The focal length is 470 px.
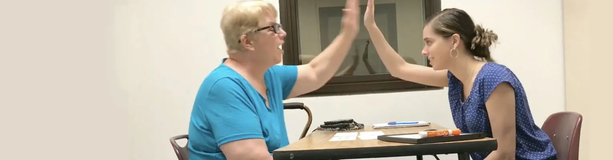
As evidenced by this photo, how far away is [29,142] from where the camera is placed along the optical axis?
152cm

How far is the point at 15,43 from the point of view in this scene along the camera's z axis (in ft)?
4.95

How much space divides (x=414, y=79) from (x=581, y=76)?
3.56ft

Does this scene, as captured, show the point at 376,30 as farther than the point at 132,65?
No

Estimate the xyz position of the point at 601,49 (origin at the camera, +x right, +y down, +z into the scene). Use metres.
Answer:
(1.48, -0.15, 2.34)

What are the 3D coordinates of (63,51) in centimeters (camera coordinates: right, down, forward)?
(-96, -11, 185)

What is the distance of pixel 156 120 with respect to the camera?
2801 mm

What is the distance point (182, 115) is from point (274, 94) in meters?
1.38

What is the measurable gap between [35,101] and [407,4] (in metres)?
2.01

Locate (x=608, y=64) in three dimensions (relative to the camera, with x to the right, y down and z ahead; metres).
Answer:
(1.49, -0.08, 2.31)

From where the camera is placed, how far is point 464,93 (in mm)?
1754

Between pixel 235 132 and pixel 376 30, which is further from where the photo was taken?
pixel 376 30

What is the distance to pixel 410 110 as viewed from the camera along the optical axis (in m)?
2.67

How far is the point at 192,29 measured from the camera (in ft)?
8.99

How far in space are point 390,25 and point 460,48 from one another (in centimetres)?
115

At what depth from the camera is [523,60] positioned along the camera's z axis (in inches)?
104

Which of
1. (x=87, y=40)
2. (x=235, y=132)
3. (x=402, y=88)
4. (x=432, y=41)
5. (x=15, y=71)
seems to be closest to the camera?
(x=235, y=132)

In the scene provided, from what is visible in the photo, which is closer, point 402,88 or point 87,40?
point 87,40

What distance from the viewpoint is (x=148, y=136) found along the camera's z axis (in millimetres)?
2814

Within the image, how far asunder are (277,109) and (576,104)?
1.86m

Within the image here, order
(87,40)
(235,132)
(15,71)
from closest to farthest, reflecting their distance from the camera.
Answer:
(235,132) → (15,71) → (87,40)

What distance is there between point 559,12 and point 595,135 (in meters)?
0.70

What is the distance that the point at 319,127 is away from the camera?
6.38 feet
